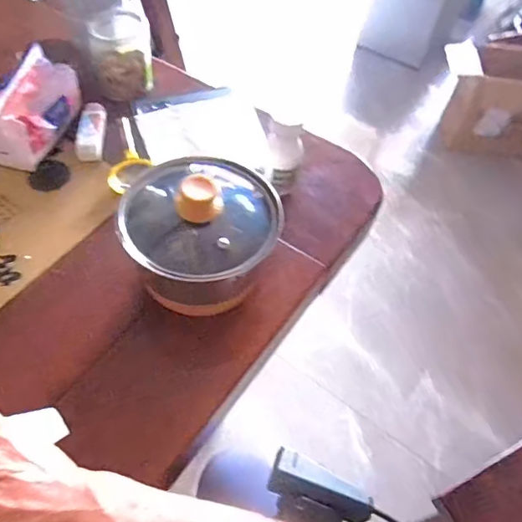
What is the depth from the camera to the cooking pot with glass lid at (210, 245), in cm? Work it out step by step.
Opposite edges: (116, 227), (283, 227)
Real span across the view ≈ 17.6 cm
Apparent span = 283 − 116 = 167 px
Focal length ≈ 490 px
Distance from the camera = focal length × real span / apparent span = 490 × 17.6 / 167 = 51.6 cm
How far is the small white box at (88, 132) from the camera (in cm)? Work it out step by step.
Opposite edges: (95, 102), (86, 162)
Real span across the view ≈ 8.5 cm
Apparent span = √((95 − 86)² + (162 − 102)²) = 61 px
Distance from the camera = focal length × real span / apparent span = 490 × 8.5 / 61 = 68.3 cm
